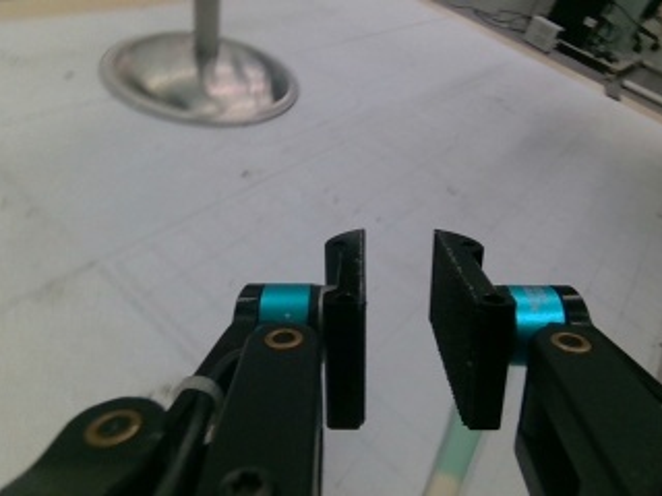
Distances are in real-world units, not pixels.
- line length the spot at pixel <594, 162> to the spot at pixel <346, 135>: 0.252m.
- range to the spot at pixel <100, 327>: 0.199m.
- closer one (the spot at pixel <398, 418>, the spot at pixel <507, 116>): The spot at pixel <398, 418>.
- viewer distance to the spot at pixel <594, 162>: 0.419m.
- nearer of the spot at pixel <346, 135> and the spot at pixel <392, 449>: The spot at pixel <392, 449>.
